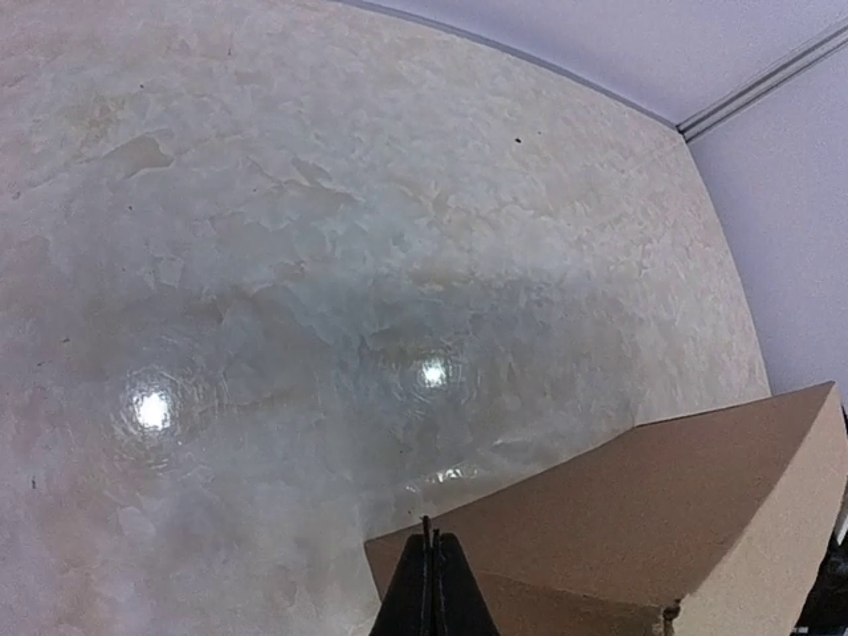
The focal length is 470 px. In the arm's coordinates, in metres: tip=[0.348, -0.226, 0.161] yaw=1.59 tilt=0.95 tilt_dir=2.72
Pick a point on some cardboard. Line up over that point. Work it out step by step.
Cardboard: at (687, 529)
Spot straight below the gripper: (277, 515)
Gap right in the picture ≈ 0.097 m
Gap up in the picture ≈ -0.008 m
Picture right, in the arm's axes = (cos(yaw), sin(yaw)) = (cos(1.59), sin(1.59)) = (-0.019, 1.000)
Picture up, in the arm's axes = (-sin(yaw), cos(yaw)) = (-1.000, -0.019)
Move = gap right * picture right + gap up * picture up = 0.097 * (-0.019, 1.000) + (-0.008) * (-1.000, -0.019) = (0.006, 0.097) m
Goal = tip + move = (0.348, -0.226) + (0.006, 0.097) = (0.354, -0.129) m
Length of the move = sqrt(0.006^2 + 0.097^2) = 0.097 m
Lined up before the move (within 0.02 m)? 0.097 >= 0.02, so no
